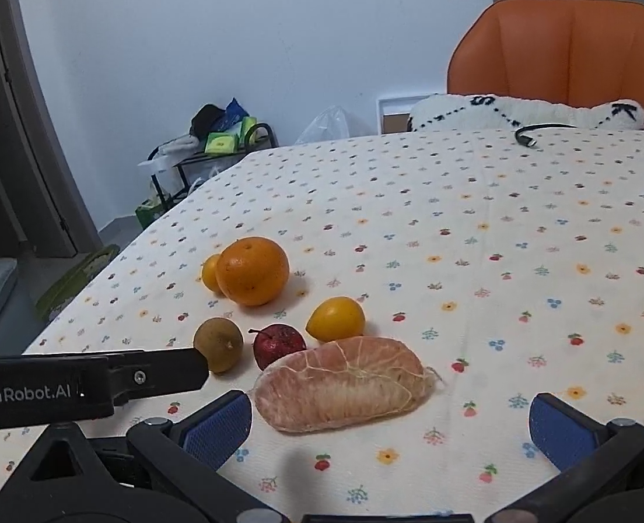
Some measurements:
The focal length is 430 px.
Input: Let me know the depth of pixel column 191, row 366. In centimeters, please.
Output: approximately 16.5cm
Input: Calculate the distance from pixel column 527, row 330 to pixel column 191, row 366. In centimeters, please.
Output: approximately 15.1cm
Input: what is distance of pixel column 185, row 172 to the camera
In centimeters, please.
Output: approximately 199.1cm
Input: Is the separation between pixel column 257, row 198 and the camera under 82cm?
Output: yes
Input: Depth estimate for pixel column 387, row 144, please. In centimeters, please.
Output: approximately 46.7cm
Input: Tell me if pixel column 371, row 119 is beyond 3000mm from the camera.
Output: no
